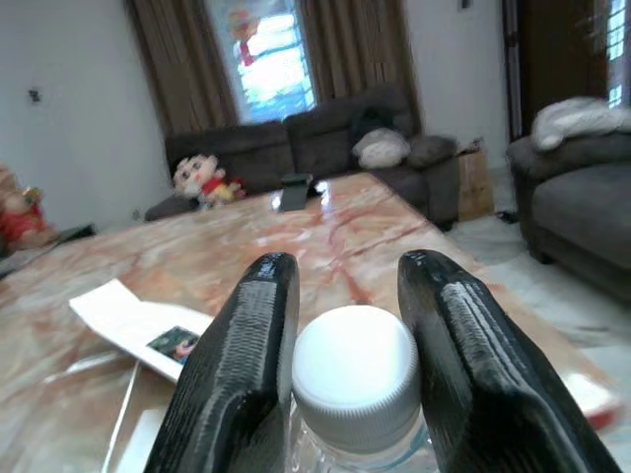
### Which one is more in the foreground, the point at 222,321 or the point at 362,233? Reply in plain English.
In the depth comparison of the point at 222,321 and the point at 362,233, the closer one is the point at 222,321.

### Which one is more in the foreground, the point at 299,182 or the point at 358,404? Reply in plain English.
In the depth comparison of the point at 299,182 and the point at 358,404, the closer one is the point at 358,404.

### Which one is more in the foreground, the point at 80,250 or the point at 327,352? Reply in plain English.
In the depth comparison of the point at 80,250 and the point at 327,352, the closer one is the point at 327,352.

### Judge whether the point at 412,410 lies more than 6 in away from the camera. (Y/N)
N.

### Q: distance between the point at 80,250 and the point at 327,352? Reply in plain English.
Straight-line distance, the point at 80,250 to the point at 327,352: 41.2 in.

